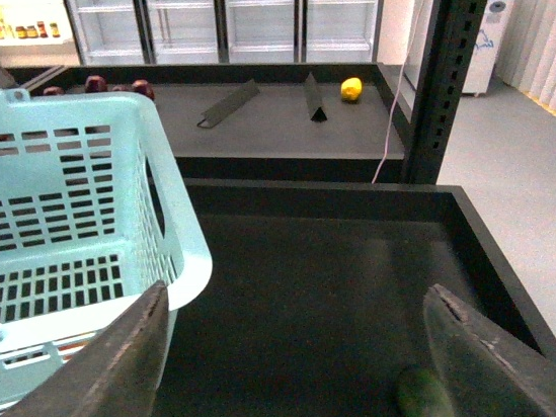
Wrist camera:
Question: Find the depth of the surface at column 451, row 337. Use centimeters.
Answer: 9.0 centimeters

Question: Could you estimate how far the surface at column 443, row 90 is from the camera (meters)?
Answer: 0.678 meters

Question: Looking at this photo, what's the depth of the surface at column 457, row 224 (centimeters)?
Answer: 72.5 centimeters

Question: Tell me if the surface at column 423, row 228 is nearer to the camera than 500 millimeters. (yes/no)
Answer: no

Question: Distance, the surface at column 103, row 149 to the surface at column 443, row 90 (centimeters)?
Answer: 54.3 centimeters

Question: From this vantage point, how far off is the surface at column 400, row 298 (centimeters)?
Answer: 63.2 centimeters

